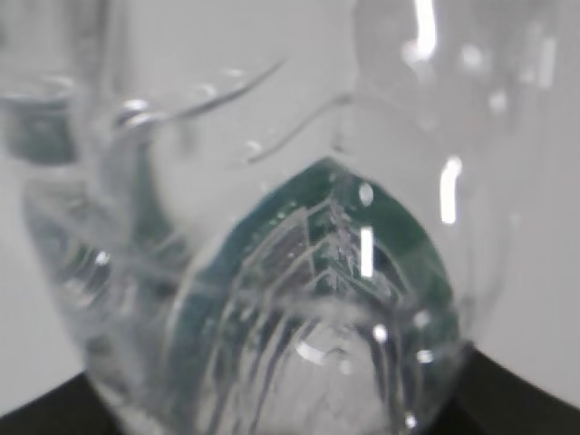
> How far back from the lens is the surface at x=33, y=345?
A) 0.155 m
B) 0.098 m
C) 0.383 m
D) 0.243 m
C)
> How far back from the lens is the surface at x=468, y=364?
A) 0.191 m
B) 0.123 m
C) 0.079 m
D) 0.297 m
C)
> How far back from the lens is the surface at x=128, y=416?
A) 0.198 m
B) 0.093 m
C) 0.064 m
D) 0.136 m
C)
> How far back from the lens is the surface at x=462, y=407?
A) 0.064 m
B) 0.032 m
A)
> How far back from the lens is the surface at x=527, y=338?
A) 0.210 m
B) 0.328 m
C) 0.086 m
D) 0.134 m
B)
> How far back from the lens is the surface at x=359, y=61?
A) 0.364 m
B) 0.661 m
A)
